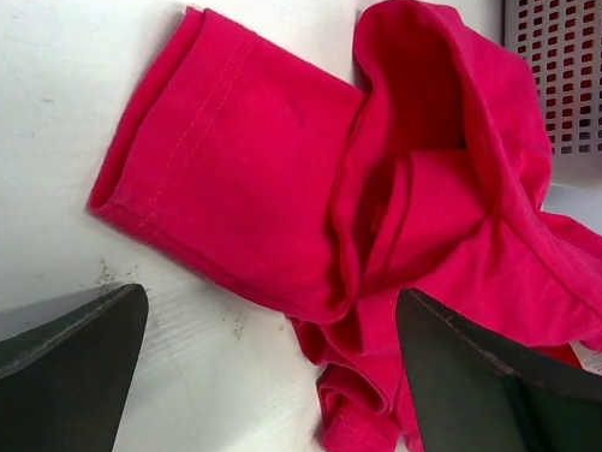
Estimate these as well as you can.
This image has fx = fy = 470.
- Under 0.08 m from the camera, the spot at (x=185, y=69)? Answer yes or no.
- no
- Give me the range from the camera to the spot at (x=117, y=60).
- 0.140 m
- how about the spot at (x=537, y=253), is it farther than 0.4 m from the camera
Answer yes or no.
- no
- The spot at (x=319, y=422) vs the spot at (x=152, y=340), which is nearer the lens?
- the spot at (x=152, y=340)
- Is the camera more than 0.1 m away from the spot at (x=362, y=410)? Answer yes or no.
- yes
